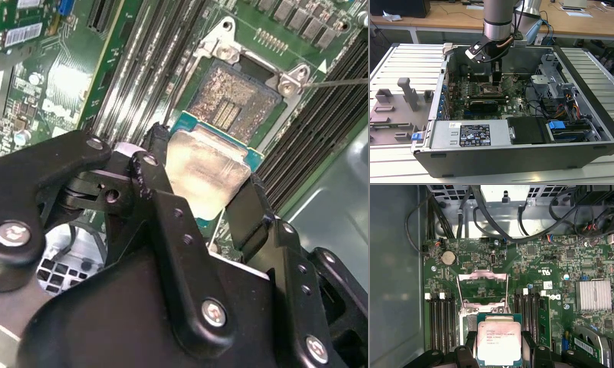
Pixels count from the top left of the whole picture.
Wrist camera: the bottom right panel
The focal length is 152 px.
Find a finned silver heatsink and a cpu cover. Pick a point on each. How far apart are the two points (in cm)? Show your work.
Finned silver heatsink: pixel (593, 295), depth ~ 21.2 cm
Cpu cover: pixel (482, 275), depth ~ 22.4 cm
Offset in the image plane ~ 16.0 cm
Depth offset = 22.4 - 21.2 = 1.2 cm
Total distance = sqrt(offset in the image plane**2 + depth offset**2) = sqrt(16.0**2 + 1.2**2) = 16.0 cm
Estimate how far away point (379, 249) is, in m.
0.142
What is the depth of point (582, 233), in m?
0.221
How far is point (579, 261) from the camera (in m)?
0.225
